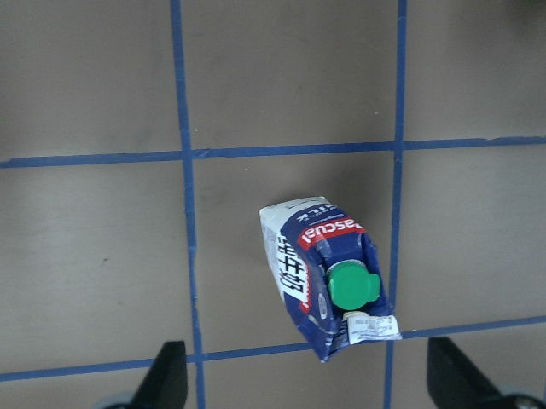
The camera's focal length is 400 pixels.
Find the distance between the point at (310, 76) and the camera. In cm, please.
41.7 cm.

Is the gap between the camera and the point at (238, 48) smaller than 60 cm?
Yes.

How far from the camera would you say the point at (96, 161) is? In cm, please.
40.4 cm.

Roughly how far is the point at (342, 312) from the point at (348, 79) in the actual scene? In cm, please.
25.7 cm.

